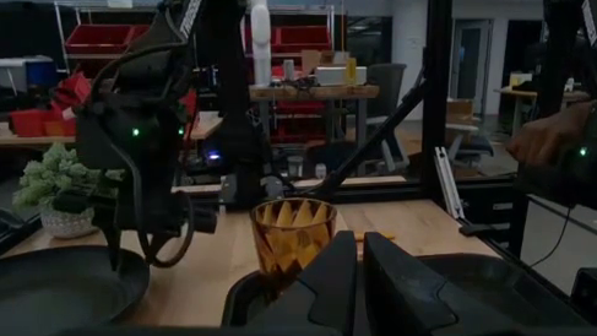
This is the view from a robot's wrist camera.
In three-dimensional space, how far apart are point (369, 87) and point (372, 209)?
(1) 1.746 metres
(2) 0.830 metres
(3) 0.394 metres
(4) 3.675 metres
(1) 1.746 metres
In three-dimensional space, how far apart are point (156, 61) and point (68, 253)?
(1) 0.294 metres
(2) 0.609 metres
(1) 0.294 metres
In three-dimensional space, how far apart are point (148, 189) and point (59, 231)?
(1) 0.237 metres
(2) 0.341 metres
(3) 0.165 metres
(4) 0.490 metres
(2) 0.341 metres
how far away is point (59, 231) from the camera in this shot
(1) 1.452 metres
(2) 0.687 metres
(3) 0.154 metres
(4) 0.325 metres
(2) 0.687 metres
